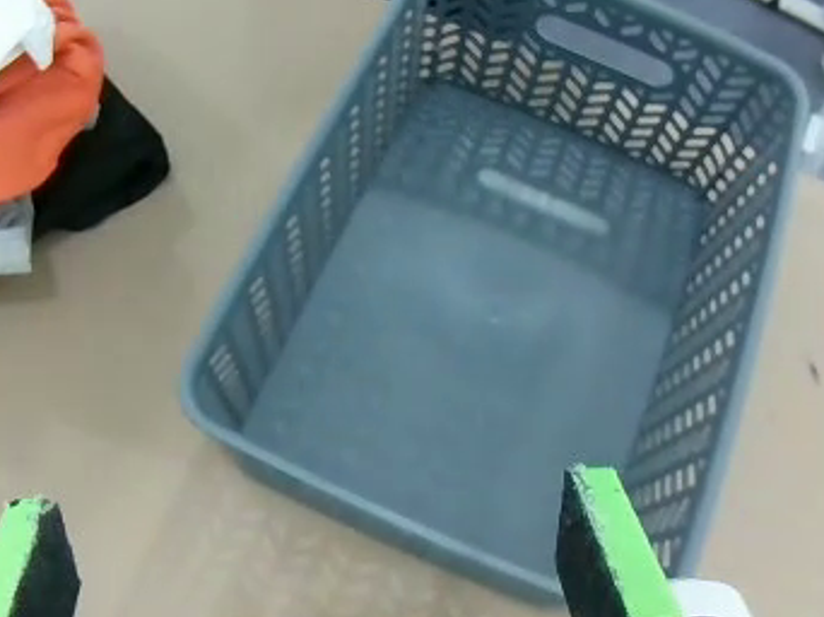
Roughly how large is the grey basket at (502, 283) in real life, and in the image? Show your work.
True span ≈ 22.1 cm
Opposite edges: (299, 172), (748, 372)
Span in pixels = √((748 − 299)² + (372 − 172)²) = 492 px
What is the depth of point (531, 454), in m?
0.46
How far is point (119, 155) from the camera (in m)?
0.48
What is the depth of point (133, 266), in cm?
50.0
